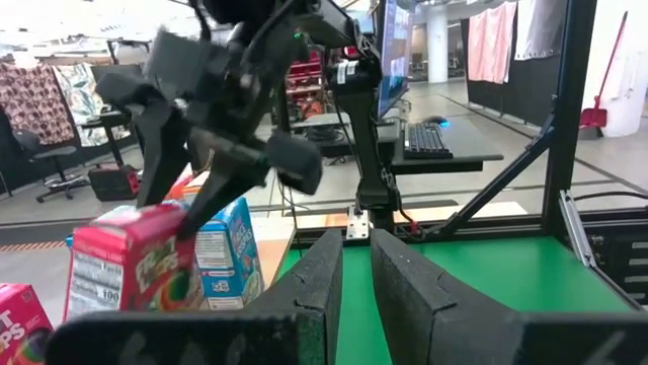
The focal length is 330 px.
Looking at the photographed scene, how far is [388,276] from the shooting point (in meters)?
0.083

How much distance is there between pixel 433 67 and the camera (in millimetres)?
4839

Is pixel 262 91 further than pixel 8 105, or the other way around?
pixel 8 105

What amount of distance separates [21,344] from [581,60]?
834 mm

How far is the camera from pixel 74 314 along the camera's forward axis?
199 millimetres

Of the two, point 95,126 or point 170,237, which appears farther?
point 95,126

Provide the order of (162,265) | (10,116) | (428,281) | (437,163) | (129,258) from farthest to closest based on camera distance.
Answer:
(10,116), (437,163), (162,265), (129,258), (428,281)

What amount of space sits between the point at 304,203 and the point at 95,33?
3892 millimetres

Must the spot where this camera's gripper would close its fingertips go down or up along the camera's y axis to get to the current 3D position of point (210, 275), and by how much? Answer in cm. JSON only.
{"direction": "down", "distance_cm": 7.2}

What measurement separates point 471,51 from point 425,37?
0.864m

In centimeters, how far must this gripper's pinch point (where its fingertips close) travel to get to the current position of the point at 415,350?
4.6

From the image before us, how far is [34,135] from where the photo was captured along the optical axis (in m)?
4.233

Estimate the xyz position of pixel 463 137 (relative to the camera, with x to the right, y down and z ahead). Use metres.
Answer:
(0.541, -0.191, 1.299)

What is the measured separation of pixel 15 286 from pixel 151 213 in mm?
138

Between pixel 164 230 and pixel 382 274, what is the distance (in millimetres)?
182

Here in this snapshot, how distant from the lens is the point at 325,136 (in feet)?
3.887

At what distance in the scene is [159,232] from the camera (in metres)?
0.215

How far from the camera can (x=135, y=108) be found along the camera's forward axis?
25.4 cm

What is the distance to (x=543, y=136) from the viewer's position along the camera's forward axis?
2.078ft

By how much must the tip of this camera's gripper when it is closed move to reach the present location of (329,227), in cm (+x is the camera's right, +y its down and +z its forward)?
(-0.3, 8.7, 72.2)

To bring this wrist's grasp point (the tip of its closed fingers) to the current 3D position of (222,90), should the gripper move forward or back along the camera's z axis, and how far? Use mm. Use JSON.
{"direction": "forward", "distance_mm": 103}

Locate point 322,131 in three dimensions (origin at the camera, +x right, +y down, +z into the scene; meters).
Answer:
(-0.016, -0.199, 1.209)

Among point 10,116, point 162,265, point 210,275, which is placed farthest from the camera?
point 10,116

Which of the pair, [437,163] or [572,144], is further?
[437,163]

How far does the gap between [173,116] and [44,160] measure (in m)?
5.605

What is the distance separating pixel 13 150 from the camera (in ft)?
13.796

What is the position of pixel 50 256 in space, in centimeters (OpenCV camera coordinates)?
(-229.8, 58.5, 269.2)
